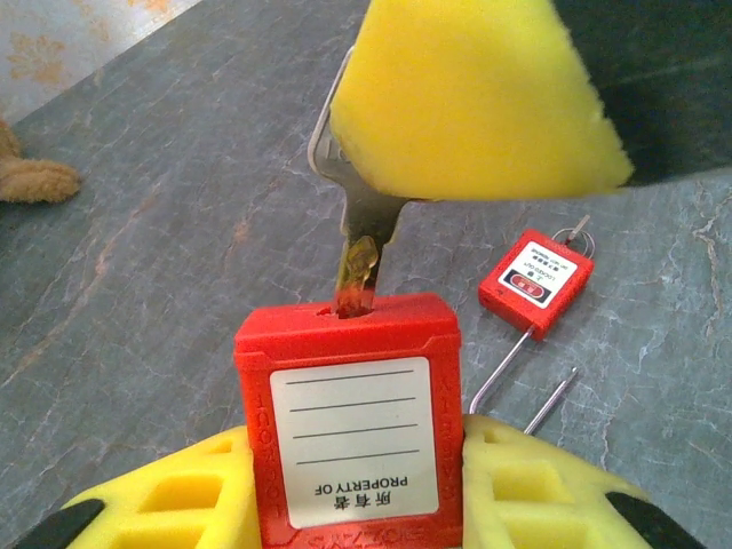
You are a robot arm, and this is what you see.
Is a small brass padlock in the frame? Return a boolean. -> False
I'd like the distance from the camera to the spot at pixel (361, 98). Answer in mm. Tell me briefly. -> Estimated at 59 mm.
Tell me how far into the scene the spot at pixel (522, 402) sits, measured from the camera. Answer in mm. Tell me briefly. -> It's roughly 216 mm from the lens.
